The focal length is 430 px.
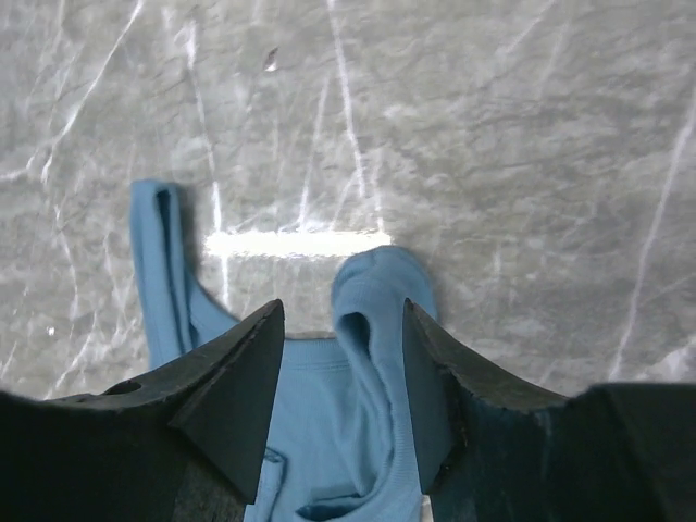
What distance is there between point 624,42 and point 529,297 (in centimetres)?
14.7

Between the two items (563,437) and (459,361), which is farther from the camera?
(459,361)

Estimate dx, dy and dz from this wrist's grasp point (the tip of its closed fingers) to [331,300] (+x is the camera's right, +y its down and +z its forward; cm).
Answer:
(-1.0, 0.8, 11.9)

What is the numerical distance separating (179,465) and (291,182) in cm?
22.3

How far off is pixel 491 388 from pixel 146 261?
0.854 ft

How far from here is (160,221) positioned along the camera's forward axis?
27.2 cm

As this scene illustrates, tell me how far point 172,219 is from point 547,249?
0.230 meters

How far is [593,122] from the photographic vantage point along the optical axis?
0.234m

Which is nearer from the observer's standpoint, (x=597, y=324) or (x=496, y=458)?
(x=496, y=458)

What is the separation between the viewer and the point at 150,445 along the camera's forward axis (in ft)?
0.184

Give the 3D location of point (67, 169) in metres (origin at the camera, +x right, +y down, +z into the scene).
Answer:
(-0.211, -0.066, 0.310)

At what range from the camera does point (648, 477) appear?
29 mm

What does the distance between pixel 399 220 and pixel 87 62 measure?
0.253 meters

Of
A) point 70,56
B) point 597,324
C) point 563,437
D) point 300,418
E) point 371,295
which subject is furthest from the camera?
point 70,56

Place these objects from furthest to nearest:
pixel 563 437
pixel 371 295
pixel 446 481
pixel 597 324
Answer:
pixel 597 324
pixel 371 295
pixel 446 481
pixel 563 437

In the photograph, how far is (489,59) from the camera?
9.62 inches

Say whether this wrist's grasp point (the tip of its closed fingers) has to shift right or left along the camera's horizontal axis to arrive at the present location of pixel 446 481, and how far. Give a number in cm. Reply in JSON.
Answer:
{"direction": "right", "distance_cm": 2.2}

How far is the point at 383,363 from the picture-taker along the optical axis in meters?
0.233

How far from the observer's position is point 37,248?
31.7 centimetres

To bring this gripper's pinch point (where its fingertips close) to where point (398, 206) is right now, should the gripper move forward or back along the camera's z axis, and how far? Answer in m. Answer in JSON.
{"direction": "forward", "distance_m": 0.109}

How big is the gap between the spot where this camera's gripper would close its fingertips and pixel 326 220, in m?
0.127

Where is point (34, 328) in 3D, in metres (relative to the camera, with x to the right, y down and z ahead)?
(-0.244, 0.053, 0.320)

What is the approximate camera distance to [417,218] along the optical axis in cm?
25.6

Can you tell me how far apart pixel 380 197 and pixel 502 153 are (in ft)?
0.246

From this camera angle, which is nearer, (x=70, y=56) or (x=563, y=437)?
(x=563, y=437)

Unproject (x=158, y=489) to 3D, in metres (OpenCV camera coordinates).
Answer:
(-0.030, 0.034, 0.063)

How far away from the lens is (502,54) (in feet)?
0.796
